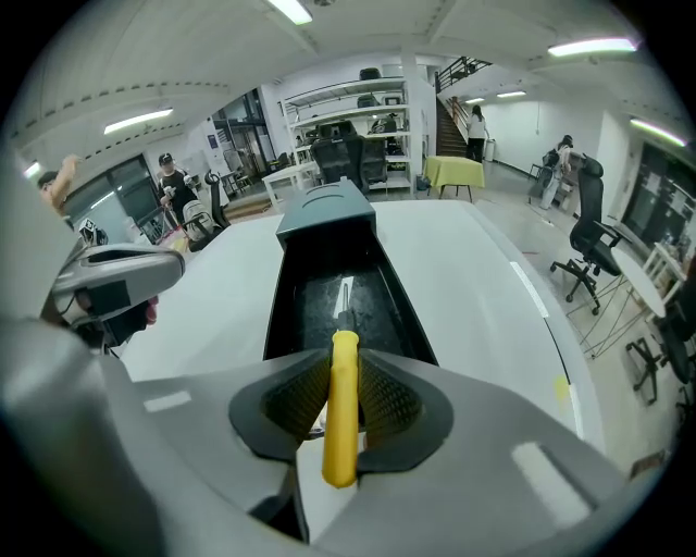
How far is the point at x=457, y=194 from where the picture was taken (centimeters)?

242.3 centimeters.

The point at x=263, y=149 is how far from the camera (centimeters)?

517.4 centimeters.

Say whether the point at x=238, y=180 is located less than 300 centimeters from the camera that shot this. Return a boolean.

False

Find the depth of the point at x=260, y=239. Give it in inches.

15.7 inches.

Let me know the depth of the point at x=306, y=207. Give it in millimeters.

295 millimeters.

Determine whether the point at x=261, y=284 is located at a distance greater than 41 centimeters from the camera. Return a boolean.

False

